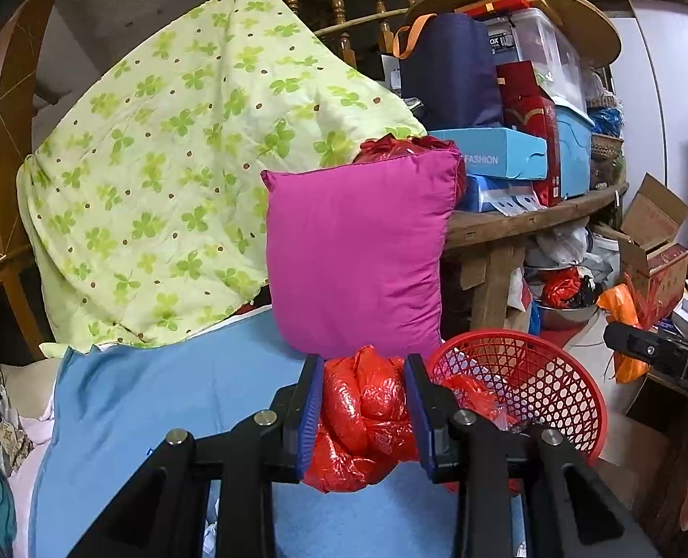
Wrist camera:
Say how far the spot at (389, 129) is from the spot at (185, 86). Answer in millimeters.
834 millimeters
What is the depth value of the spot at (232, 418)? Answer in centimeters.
44.7 centimeters
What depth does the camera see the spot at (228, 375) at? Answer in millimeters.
575 millimeters
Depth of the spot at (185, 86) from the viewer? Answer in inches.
32.4 inches
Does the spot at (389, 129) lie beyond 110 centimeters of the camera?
no
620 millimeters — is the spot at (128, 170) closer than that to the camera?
no
